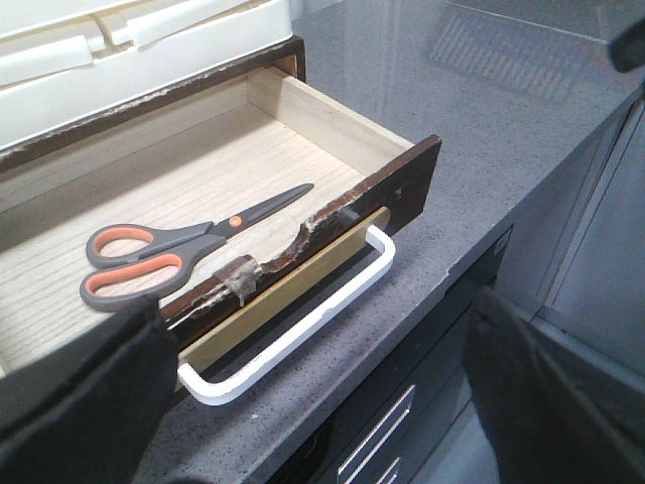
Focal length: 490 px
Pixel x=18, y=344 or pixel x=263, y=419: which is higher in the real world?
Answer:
Pixel x=18, y=344.
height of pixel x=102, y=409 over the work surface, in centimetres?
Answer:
Approx. 31.4 cm.
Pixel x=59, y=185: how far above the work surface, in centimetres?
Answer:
Approx. 13.3 cm.
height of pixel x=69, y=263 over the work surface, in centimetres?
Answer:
Approx. 12.3 cm.
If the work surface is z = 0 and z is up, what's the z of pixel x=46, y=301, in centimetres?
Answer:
Approx. 12.1 cm.
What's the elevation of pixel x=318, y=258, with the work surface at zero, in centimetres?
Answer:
Approx. 15.4 cm.
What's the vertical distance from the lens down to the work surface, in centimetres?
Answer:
Approx. 39.0 cm.
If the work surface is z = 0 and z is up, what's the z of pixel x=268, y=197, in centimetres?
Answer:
Approx. 11.9 cm.
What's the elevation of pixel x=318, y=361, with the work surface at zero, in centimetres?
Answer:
Approx. 0.0 cm.
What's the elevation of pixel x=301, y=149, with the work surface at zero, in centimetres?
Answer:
Approx. 12.3 cm.
